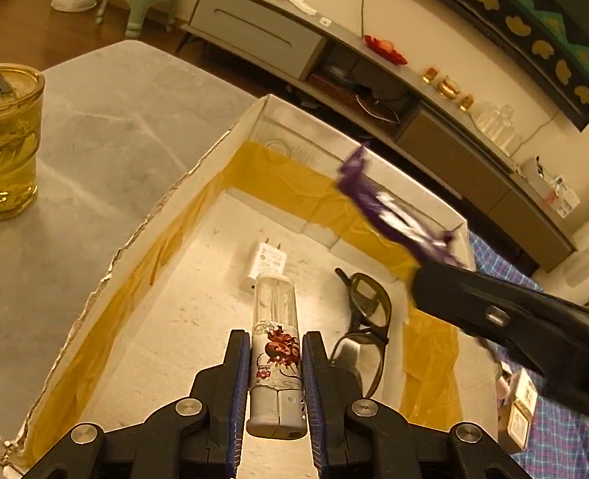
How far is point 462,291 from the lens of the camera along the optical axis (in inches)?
4.05

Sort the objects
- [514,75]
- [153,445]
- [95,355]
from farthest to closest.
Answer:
[514,75] → [95,355] → [153,445]

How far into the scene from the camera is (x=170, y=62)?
495 millimetres

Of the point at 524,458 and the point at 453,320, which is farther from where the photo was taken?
the point at 524,458

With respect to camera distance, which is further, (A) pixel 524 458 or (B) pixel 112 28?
(B) pixel 112 28

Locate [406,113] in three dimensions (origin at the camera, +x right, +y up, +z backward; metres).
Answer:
(0.516, 0.571, -1.446)

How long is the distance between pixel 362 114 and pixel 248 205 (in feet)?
4.17

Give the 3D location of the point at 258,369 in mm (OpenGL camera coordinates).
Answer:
(-12, -42, -107)

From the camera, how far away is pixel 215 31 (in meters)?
1.36

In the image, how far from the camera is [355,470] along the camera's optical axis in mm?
65

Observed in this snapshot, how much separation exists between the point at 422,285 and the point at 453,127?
148.0 centimetres

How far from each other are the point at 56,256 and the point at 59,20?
2.01 meters

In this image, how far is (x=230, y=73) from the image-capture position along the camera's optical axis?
5.191ft

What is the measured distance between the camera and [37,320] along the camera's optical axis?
0.19m

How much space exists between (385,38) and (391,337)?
161.9cm

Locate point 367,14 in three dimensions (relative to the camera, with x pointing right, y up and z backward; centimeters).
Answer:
(37.2, 110.4, -141.2)

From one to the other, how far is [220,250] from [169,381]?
13.0cm

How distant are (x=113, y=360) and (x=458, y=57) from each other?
72.02 inches

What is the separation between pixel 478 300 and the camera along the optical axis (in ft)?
0.31

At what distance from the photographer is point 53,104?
0.32 metres

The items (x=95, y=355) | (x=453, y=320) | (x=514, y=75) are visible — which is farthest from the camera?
(x=514, y=75)

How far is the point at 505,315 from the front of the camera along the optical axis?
0.280 ft
